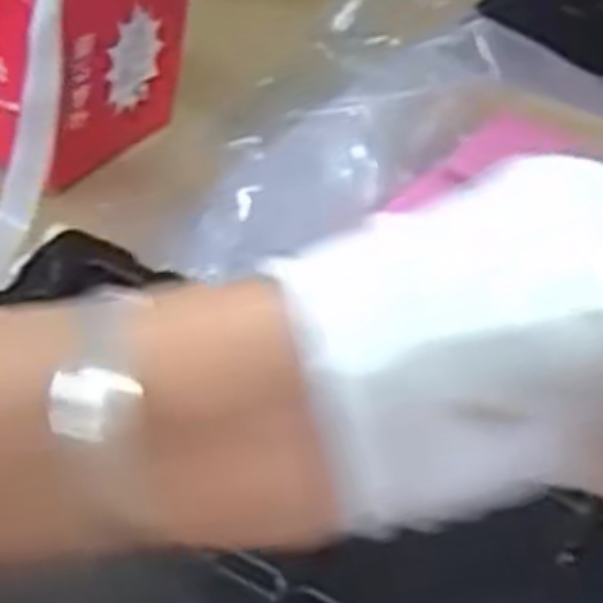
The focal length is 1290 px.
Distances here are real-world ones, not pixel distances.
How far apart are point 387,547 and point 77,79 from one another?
348mm

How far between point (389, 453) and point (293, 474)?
0.80 inches

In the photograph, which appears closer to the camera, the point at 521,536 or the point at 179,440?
the point at 179,440

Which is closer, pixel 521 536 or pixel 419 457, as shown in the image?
pixel 419 457

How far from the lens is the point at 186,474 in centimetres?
27.6

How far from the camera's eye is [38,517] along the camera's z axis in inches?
11.36

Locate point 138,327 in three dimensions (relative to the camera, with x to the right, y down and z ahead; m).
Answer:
(-0.036, 0.006, 0.281)

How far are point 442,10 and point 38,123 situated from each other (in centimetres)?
28.2

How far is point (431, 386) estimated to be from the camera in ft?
0.872

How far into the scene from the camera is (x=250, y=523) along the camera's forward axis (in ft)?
0.930

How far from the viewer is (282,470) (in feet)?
0.894

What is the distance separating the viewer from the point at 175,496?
0.280 metres

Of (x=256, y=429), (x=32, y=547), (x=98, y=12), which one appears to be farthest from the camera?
(x=98, y=12)

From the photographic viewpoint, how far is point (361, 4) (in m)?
0.783

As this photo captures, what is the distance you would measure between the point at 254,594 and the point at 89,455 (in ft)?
0.663

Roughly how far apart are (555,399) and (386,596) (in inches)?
8.29

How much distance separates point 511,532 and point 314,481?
21.9 centimetres

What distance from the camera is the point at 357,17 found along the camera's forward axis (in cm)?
78.8

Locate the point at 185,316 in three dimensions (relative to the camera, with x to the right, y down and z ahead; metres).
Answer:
(-0.025, 0.003, 0.278)

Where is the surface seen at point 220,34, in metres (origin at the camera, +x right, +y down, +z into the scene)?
(-0.057, -0.191, 0.914)

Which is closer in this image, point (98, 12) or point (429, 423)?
point (429, 423)

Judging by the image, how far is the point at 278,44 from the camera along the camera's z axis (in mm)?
902

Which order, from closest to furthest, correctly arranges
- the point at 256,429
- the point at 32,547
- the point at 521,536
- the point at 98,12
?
the point at 256,429
the point at 32,547
the point at 521,536
the point at 98,12
